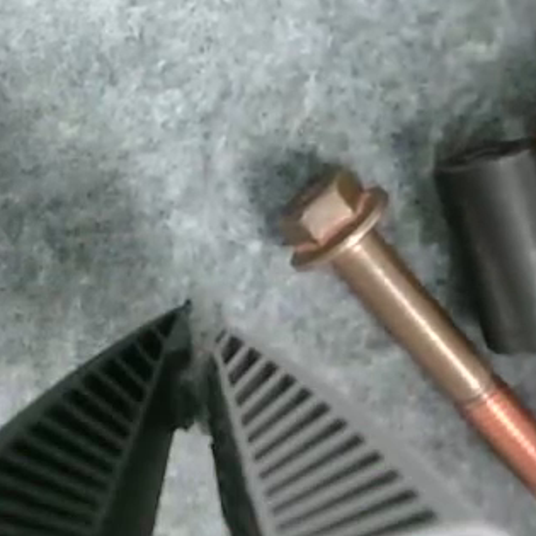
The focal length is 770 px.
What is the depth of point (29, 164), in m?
0.145
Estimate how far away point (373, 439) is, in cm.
9.4
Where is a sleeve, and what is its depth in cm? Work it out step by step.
Position in the image: (519, 249)
Edge pixels: (486, 145), (535, 352)
Size in pixels = sqrt((535 - 486)^2 + (352 - 145)^2) = 213 px
Real size ≈ 3.6 cm
Depth = focal length * real size / size in pixels = 770 * 3.6 / 213 = 13.0 cm
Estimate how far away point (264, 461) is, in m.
0.092
